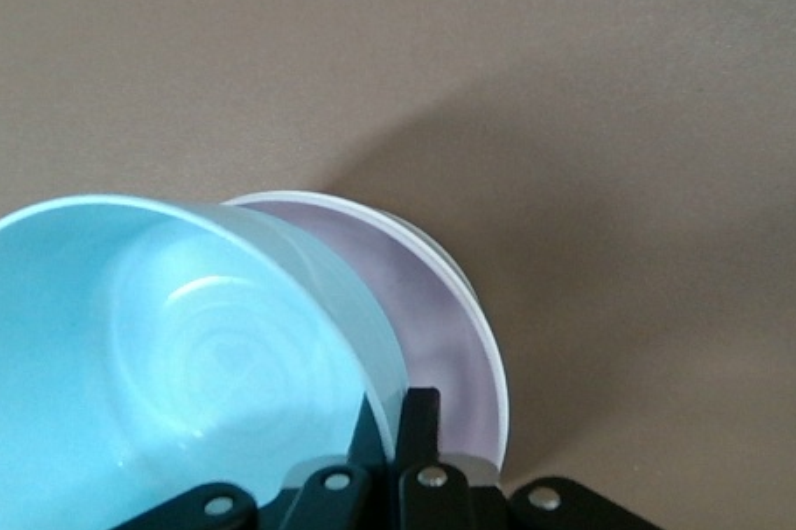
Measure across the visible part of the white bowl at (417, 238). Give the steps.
Actual size ≈ 9.9 cm
Opposite edges: (308, 191), (508, 430)
Apparent size = √((508 − 308)² + (430 − 191)²) = 312 px
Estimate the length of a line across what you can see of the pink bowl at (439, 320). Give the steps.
Actual size ≈ 9.7 cm
Opposite edges: (310, 193), (508, 429)
Apparent size = √((508 − 310)² + (429 − 193)²) = 308 px
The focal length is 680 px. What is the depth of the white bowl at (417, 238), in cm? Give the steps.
Depth = focal length × actual size / apparent size = 680 × 9.9 / 312 = 21.6 cm
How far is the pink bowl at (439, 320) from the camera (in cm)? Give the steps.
Depth = focal length × actual size / apparent size = 680 × 9.7 / 308 = 21.4 cm
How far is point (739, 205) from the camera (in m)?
0.204
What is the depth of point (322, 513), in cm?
10.8
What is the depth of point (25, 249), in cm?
15.8
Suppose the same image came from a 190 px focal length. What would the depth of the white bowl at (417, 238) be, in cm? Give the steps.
Depth = focal length × actual size / apparent size = 190 × 9.9 / 312 = 6.0 cm
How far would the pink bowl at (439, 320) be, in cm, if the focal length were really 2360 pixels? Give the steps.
Depth = focal length × actual size / apparent size = 2360 × 9.7 / 308 = 74.3 cm
